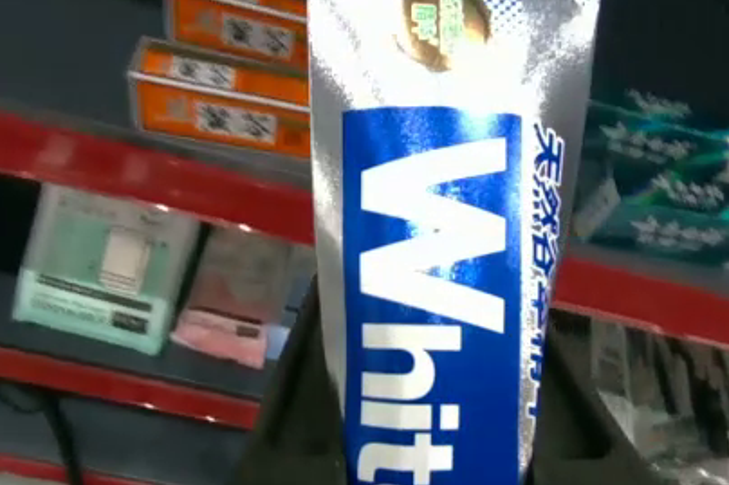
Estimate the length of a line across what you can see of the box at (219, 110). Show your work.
Physical span ~ 5.1 cm
Opposite edges: (213, 142), (229, 58)
Span in the image = sqrt((229 - 213)**2 + (142 - 58)**2) = 86 px
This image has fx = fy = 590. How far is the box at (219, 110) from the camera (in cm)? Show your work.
Depth = focal length * physical span / span in the image = 590 * 5.1 / 86 = 35.0 cm
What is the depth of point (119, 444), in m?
1.06
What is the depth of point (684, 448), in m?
0.76
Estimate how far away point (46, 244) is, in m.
0.71
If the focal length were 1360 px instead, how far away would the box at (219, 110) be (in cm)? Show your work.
Depth = focal length * physical span / span in the image = 1360 * 5.1 / 86 = 80.7 cm
